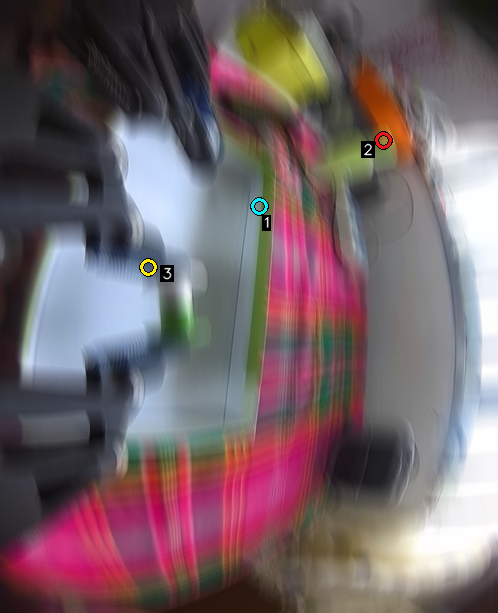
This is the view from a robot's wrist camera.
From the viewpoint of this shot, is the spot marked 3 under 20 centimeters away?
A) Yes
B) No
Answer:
A
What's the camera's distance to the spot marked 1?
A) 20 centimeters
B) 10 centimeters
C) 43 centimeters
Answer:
A
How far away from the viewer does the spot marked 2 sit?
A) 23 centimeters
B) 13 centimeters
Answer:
A
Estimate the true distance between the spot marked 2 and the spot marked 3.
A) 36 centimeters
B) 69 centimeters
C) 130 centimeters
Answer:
A
